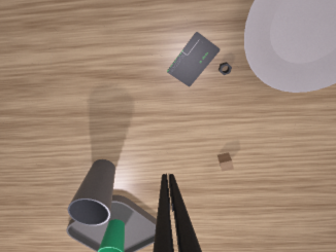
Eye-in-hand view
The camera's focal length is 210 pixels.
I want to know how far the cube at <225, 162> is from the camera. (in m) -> 0.461 meters
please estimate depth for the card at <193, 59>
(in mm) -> 358 millimeters
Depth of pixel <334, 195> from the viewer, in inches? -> 22.2 inches
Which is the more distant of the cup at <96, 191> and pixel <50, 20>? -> The cup at <96, 191>
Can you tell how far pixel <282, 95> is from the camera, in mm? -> 404 millimeters
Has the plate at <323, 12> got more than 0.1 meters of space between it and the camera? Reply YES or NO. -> YES
